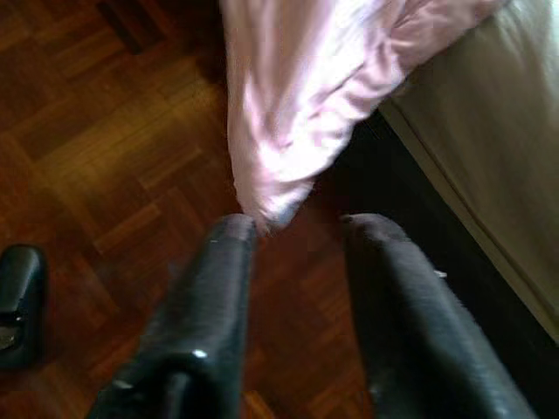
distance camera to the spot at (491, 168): 40.9 centimetres
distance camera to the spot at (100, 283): 65.3 centimetres
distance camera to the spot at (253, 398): 69.7 centimetres
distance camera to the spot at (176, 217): 69.0 centimetres
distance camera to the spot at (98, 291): 65.1 centimetres
